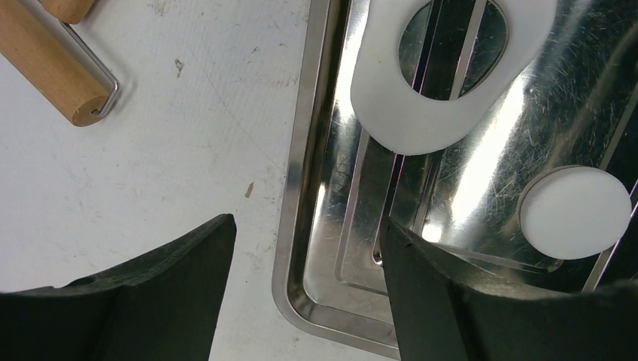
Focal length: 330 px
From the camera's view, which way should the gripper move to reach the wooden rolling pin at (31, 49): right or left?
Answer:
Left
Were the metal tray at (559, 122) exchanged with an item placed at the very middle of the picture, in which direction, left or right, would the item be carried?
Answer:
Right
